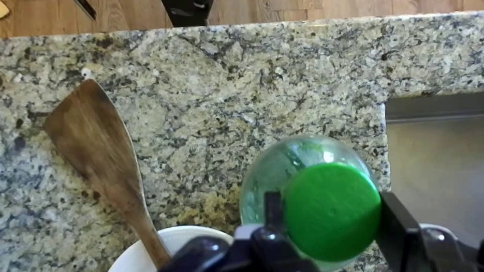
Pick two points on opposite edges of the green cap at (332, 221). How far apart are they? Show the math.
True size ≈ 4.1 cm
Edges: (332, 163), (332, 261)
Apparent size = 261 − 163 = 98 px
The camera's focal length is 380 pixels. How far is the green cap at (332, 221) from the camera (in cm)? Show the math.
Depth = focal length × true size / apparent size = 380 × 4.1 / 98 = 15.9 cm
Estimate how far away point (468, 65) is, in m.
0.42
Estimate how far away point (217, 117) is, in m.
0.41
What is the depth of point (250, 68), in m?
0.41
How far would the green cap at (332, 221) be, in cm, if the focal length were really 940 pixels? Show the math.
Depth = focal length × true size / apparent size = 940 × 4.1 / 98 = 39.3 cm
